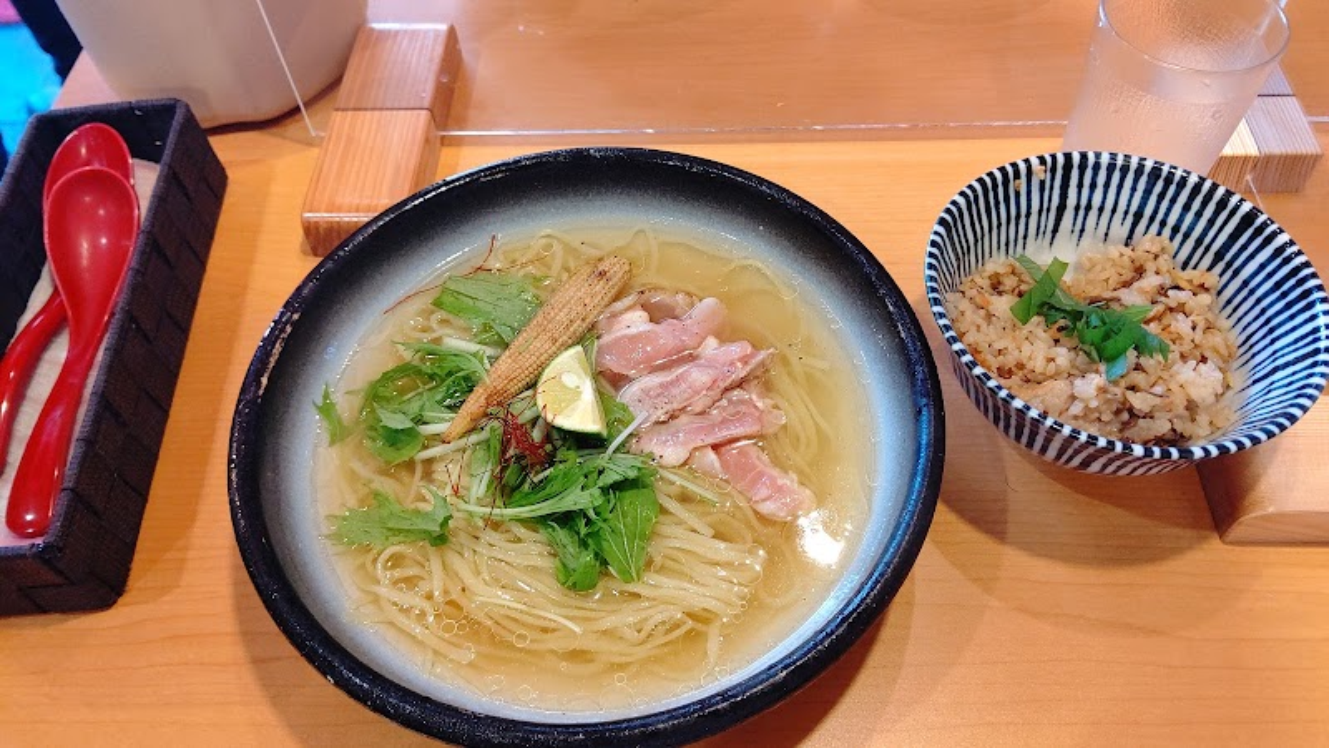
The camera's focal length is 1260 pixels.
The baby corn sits 388 mm from the camera.
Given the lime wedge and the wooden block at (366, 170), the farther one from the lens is the wooden block.
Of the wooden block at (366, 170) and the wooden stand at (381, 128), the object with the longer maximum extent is the wooden stand.
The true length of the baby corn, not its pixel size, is 79 mm.
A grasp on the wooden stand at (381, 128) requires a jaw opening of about 43 mm.
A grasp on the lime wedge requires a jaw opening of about 18 mm.
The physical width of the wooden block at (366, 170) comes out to 36 mm.
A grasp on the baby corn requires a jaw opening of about 13 mm.
